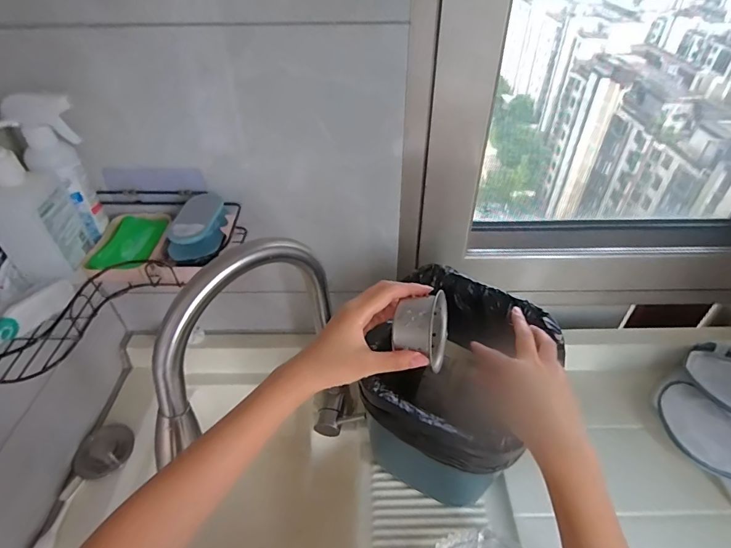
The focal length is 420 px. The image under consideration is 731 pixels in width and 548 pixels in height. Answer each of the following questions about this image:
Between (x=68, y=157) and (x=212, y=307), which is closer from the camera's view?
(x=68, y=157)

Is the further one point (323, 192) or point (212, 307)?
point (212, 307)

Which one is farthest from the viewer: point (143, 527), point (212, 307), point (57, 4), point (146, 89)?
point (212, 307)

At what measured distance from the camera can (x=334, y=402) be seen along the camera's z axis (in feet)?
2.190

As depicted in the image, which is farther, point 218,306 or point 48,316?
point 218,306

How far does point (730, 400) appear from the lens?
66.1 centimetres

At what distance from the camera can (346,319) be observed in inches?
14.99

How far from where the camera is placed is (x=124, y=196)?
0.588 m

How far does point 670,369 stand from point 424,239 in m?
0.496

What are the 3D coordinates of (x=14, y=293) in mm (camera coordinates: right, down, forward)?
(-403, 22, 483)

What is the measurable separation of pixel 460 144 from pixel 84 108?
0.484 metres

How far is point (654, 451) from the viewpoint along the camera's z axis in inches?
26.19

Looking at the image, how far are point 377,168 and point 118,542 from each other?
1.718 feet

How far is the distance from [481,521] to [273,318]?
481mm

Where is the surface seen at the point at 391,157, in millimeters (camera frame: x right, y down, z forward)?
(39, -174, 629)

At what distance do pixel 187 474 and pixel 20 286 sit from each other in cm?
32.7

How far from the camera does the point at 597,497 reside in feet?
1.080

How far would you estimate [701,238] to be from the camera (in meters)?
0.697

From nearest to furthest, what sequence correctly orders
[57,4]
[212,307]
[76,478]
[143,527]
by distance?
[143,527] → [57,4] → [76,478] → [212,307]

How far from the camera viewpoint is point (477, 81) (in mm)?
501

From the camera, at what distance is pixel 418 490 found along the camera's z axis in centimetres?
63.1

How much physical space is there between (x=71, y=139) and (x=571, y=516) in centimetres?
62.2

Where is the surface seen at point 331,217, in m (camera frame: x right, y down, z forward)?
(-0.054, -0.088, 0.658)
